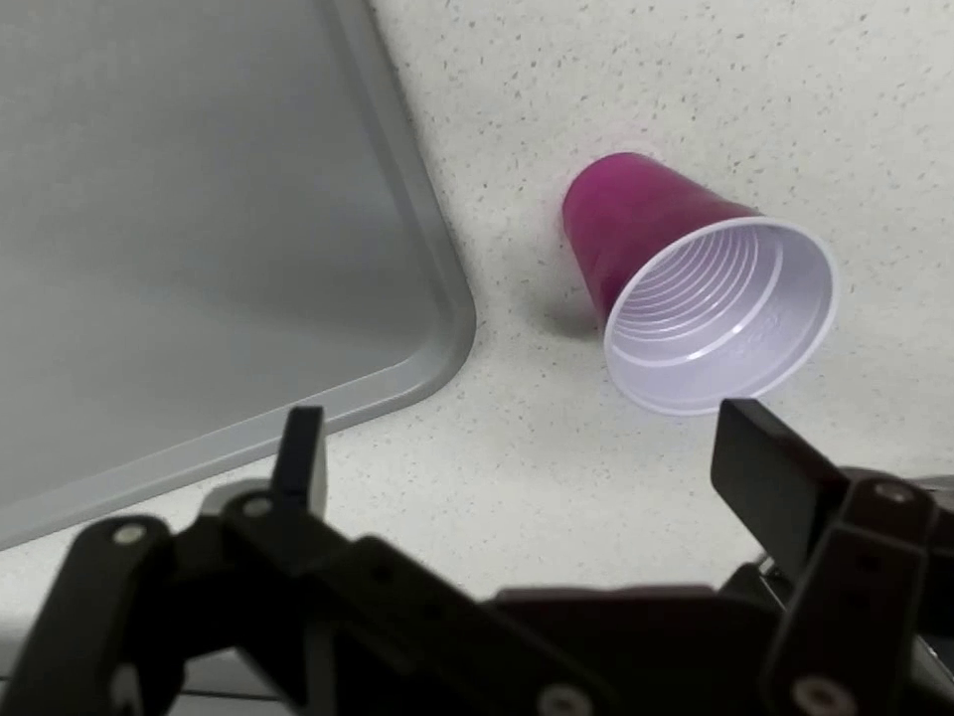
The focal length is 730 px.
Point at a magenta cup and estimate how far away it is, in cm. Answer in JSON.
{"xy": [711, 276], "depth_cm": 33.0}
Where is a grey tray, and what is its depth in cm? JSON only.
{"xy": [96, 247], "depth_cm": 36.3}
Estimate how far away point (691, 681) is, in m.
0.080
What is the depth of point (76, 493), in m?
0.452
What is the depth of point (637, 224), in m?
0.290
